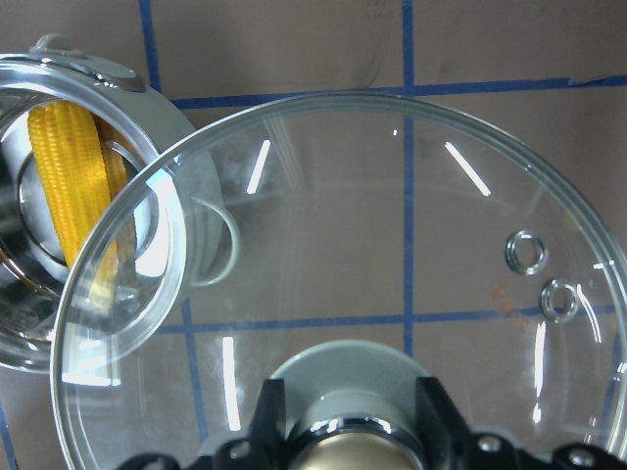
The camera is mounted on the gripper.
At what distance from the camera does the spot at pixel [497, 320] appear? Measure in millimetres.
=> 443 millimetres
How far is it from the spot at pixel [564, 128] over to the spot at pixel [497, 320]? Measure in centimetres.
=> 19.8 centimetres
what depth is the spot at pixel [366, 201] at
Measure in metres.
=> 0.443 metres
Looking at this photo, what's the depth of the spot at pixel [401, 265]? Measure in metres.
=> 0.469 metres
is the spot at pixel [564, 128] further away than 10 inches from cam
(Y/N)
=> Y
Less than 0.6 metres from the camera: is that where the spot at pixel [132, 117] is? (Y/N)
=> Y
